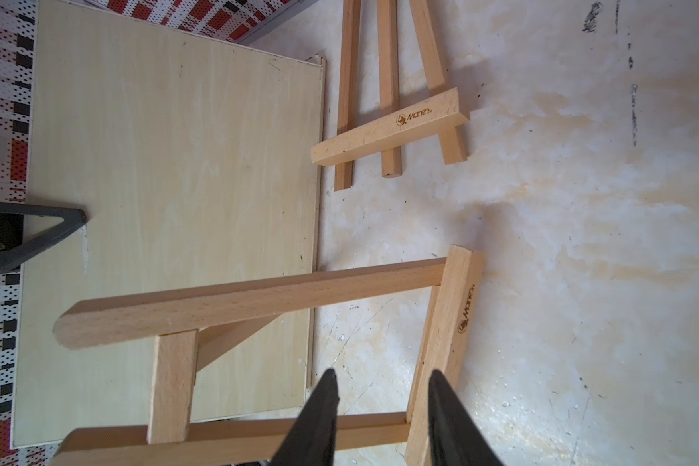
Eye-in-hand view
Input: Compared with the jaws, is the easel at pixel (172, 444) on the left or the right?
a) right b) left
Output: b)
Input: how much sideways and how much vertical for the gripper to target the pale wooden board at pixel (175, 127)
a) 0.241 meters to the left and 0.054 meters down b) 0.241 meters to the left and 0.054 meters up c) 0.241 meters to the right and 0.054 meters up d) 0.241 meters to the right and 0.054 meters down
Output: b)
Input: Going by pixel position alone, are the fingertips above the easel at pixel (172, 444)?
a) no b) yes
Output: b)
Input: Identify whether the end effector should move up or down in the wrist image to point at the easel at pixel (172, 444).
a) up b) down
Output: b)
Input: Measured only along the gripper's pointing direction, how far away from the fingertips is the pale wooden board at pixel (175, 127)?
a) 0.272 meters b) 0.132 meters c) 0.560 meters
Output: a)
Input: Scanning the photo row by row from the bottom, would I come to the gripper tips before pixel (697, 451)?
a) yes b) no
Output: b)
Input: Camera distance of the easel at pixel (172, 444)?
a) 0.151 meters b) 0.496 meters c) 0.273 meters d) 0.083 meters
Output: a)
